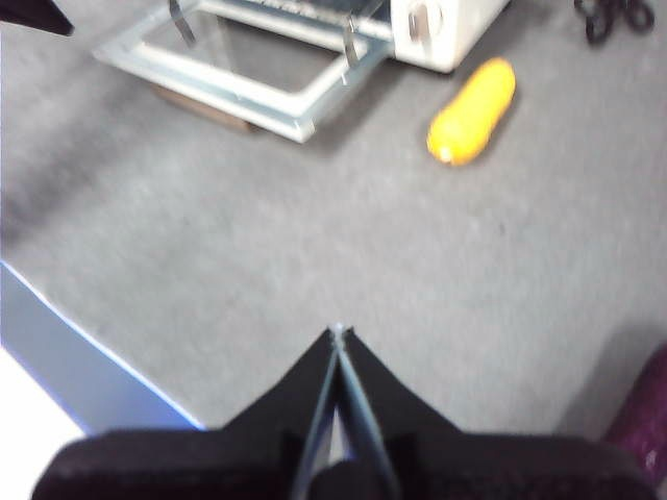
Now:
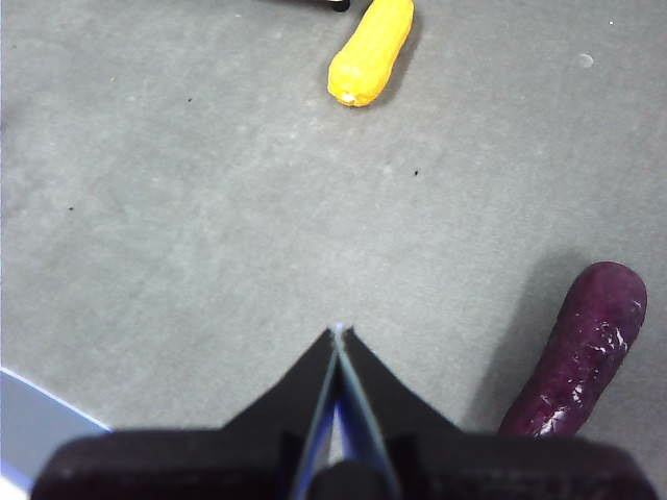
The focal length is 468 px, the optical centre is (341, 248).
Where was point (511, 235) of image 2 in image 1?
[592, 301]
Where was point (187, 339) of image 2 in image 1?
[272, 349]
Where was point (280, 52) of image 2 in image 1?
[385, 109]
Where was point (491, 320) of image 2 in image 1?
[566, 379]
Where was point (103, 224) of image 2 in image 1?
[212, 237]
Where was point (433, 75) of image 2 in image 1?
[526, 143]
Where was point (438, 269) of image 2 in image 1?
[516, 322]
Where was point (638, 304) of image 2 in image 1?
out of view
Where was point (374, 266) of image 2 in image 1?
[453, 309]
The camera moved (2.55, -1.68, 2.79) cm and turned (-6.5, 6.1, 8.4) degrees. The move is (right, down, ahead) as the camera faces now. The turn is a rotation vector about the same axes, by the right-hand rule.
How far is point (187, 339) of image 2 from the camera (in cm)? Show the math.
Same point in image 1: (272, 349)
Lens distortion: small
Corrected for the turn = (272, 349) rotated by (6.5, -6.1, -8.4) degrees = (234, 309)
Shift in x = 234 − 187 = 47 px
Pixels from centre = 234 − 341 = -107 px
Depth = (focal length × move right − pixels from centre × move ahead) / shift = (468 × 2.55 − (-107) × 2.79) / 47 = (1193.4 − (-298.53)) / 47 = 1491.93 / 47 = 31.7 cm
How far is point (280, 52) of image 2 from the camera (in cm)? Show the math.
Same point in image 1: (385, 109)
Lens distortion: small
Corrected for the turn = (385, 109) rotated by (6.5, -6.1, -8.4) degrees = (310, 48)
Shift in x = 310 − 280 = 30 px
Pixels from centre = 310 − 341 = -31 px
Depth = (focal length × move right − pixels from centre × move ahead) / shift = (468 × 2.55 − (-31) × 2.79) / 30 = (1193.4 − (-86.49)) / 30 = 1279.89 / 30 = 42.7 cm
